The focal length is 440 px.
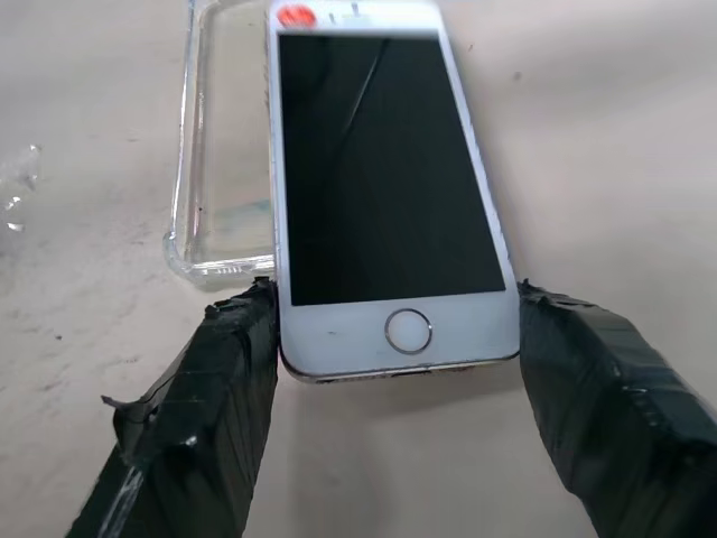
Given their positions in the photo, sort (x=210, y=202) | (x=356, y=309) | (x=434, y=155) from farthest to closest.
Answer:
1. (x=210, y=202)
2. (x=434, y=155)
3. (x=356, y=309)

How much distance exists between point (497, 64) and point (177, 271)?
0.121 metres

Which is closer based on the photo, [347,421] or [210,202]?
[347,421]

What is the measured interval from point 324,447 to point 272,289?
41 millimetres

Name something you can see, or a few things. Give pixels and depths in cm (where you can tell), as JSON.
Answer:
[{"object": "phone", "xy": [381, 178]}, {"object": "case", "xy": [219, 156], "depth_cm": 14.7}]

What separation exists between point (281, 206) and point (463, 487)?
77 millimetres

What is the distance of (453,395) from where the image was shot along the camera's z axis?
10.6cm

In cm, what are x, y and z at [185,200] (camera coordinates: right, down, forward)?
(-5.4, -2.2, 14.3)

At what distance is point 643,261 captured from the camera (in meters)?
0.113

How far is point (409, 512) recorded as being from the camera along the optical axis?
0.098 meters

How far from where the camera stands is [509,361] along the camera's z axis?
0.107 meters

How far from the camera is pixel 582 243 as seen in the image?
0.382 ft

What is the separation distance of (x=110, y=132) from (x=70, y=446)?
0.346 ft

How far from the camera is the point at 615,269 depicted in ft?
0.370

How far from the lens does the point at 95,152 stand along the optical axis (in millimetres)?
156

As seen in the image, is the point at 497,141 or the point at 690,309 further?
the point at 497,141

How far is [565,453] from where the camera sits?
0.246ft

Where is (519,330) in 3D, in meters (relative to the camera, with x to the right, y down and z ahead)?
(0.038, 0.014, 0.100)
